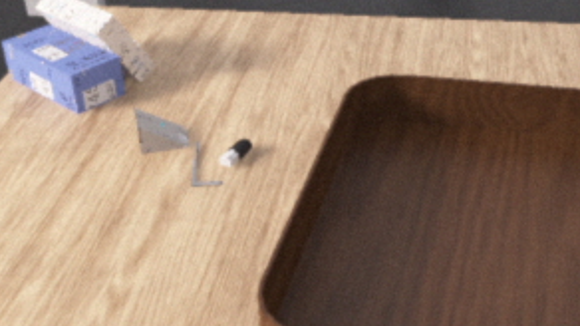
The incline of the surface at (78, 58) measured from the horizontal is 0 degrees.
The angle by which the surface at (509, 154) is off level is 0 degrees.
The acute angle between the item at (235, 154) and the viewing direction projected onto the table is 31 degrees.
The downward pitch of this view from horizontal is 32 degrees.
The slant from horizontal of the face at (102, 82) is 90 degrees.
